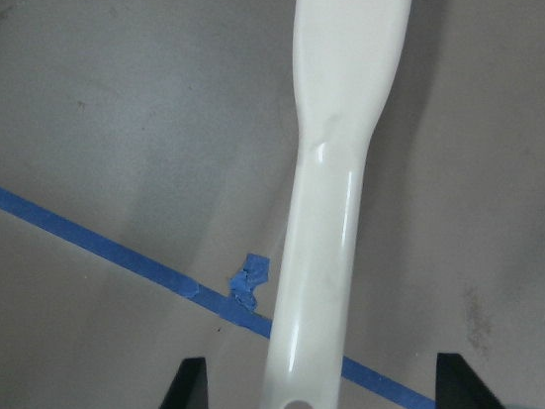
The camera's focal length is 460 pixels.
[request] Could you estimate how far the spot at <352, 336> is from the camera?
[reply] 21.8 centimeters
[request] Need the farther of the spot at <289, 297> and the spot at <85, 246> from the camera.
[reply] The spot at <85, 246>
[request] How far does the spot at <48, 223> sit from the spot at <162, 356>?
[reply] 8.5 centimeters
[request] Compute the depth of the spot at <33, 110> in camera coordinates.
[reply] 21.8 centimeters
